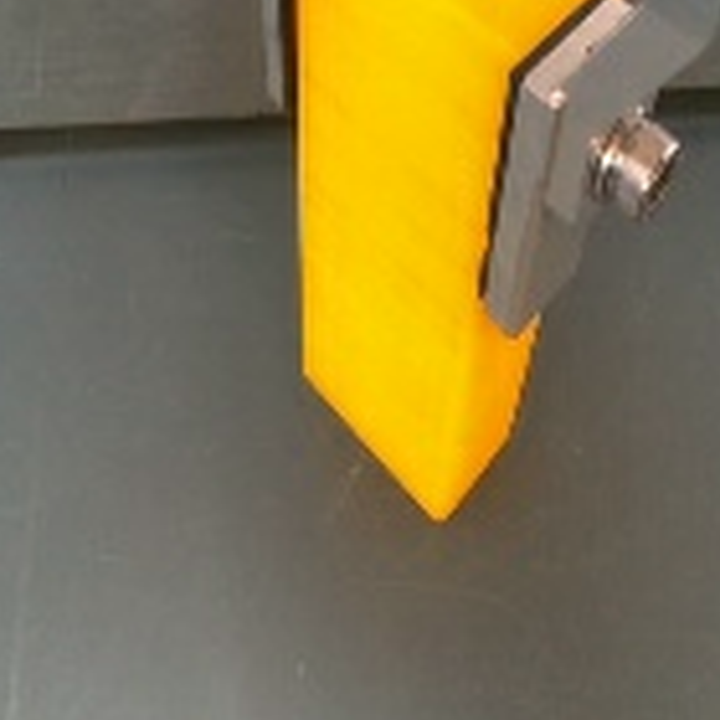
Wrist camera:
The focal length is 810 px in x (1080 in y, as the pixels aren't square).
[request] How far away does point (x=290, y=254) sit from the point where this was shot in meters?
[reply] Approx. 0.225 m
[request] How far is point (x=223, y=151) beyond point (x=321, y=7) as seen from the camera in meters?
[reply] Approx. 0.112 m
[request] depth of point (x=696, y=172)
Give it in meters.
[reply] Approx. 0.246 m
